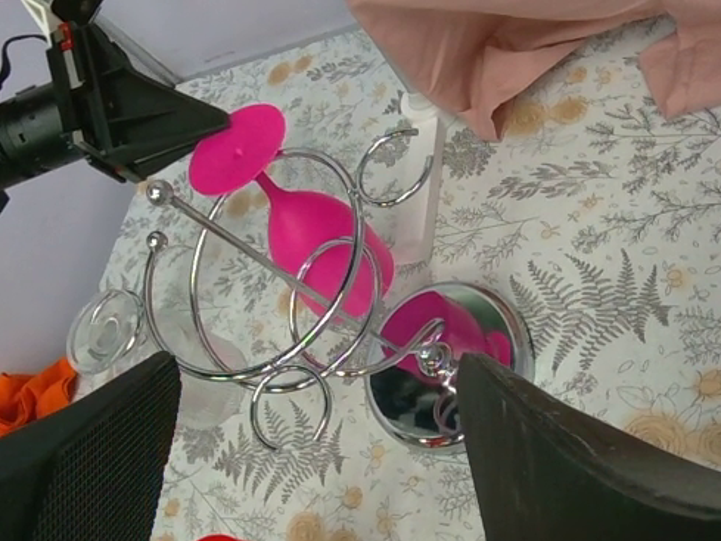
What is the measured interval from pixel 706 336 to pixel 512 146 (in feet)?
0.80

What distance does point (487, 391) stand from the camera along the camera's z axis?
0.420 feet

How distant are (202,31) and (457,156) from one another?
484mm

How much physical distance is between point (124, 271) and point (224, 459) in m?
0.36

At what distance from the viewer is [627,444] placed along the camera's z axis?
3.65 inches

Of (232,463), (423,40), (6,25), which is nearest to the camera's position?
(423,40)

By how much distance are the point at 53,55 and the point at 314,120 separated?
0.40 metres

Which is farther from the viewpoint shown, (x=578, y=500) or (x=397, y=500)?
(x=397, y=500)

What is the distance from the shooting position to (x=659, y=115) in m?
0.54

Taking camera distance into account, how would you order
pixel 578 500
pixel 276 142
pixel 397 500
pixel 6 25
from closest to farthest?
pixel 578 500
pixel 276 142
pixel 397 500
pixel 6 25

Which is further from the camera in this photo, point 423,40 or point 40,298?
point 40,298

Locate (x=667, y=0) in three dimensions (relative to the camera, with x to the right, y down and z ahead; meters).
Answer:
(0.229, -0.202, 0.495)

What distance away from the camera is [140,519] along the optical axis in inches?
4.57

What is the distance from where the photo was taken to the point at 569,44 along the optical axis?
1.893 feet

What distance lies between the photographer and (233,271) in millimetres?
742

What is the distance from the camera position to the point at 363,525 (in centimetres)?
51.9

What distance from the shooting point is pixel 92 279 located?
932 mm

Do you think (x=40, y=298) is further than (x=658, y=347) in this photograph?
Yes

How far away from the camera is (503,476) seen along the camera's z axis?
11.5cm

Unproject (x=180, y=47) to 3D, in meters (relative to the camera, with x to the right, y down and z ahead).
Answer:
(-0.276, -0.339, 0.963)

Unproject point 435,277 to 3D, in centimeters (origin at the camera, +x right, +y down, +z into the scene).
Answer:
(6.7, 0.7, 58.5)

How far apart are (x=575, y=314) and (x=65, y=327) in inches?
28.19

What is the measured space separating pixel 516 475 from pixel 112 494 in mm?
67
